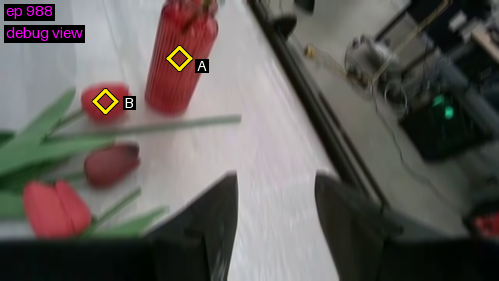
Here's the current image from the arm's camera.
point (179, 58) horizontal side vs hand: left
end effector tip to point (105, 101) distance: 0.213 m
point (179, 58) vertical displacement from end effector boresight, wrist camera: 0.047 m up
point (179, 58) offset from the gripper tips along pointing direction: 0.149 m
